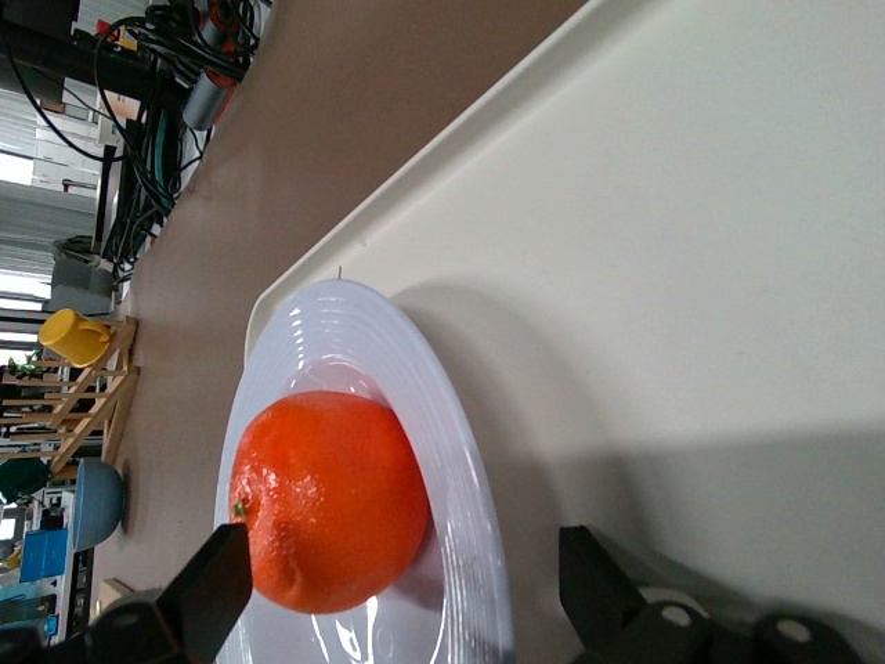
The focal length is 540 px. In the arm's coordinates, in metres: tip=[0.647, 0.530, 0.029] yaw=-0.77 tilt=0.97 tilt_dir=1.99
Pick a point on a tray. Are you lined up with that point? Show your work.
Tray: pixel (690, 278)
Where the gripper would land if it went straight down: (410, 529)
Error right in the picture ≈ 0.082 m
Error up in the picture ≈ 0.064 m
Picture right, in the arm's axes = (cos(yaw), sin(yaw)) = (cos(-0.77), sin(-0.77)) = (0.718, -0.696)
Picture up, in the arm's axes = (-sin(yaw), cos(yaw)) = (0.696, 0.718)
Move = error right × picture right + error up × picture up = 0.082 × (0.718, -0.696) + 0.064 × (0.696, 0.718) = (0.103, -0.011) m
Target = tip + move = (0.647, 0.530) + (0.103, -0.011) = (0.750, 0.519) m
Length of the move = √(0.103² + (-0.011)²) = 0.104 m
Lined up (within 0.02 m)? 0.104 ≥ 0.02, so no
